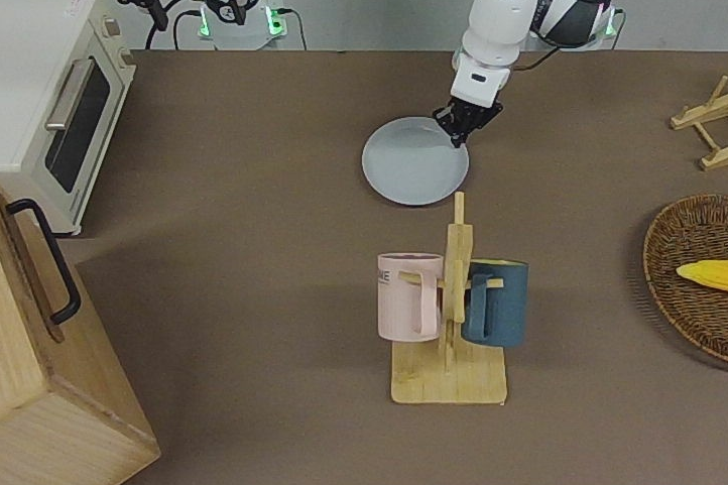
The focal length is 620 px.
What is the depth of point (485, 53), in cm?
89.6
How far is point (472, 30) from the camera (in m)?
0.887
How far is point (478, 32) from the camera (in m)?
0.876
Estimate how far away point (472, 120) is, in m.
1.049
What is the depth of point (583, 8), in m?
0.888
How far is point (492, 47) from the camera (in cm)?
88.5
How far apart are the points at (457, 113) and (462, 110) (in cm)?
1.0
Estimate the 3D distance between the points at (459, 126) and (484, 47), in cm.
19.2
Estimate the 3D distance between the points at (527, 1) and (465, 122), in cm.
26.1
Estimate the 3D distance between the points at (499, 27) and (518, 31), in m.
0.032
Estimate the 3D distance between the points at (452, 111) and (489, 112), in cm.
8.9
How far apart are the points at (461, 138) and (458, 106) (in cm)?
9.9
